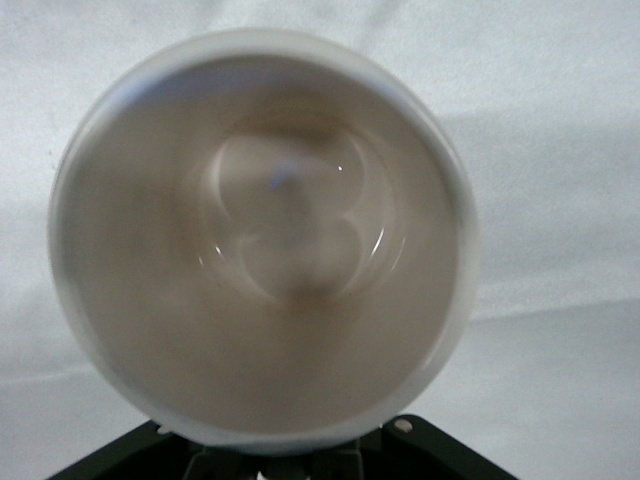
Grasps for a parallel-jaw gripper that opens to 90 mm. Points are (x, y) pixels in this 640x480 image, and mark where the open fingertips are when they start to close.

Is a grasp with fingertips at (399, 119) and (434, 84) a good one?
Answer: Yes

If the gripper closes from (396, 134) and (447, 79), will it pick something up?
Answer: Yes

